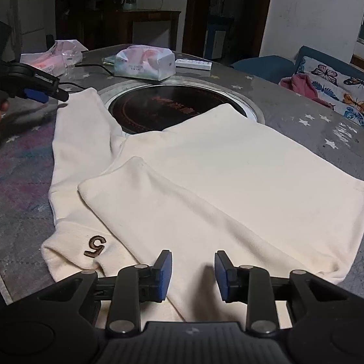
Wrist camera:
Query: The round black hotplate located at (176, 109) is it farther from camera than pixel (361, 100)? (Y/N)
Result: N
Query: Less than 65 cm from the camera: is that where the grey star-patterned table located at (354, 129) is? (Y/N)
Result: Y
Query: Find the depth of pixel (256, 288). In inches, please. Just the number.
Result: 3.0
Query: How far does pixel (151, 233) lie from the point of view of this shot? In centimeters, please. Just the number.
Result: 19.2
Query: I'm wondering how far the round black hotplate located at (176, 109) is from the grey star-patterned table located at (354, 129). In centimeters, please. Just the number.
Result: 41.2
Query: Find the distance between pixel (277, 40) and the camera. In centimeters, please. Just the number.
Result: 167.0
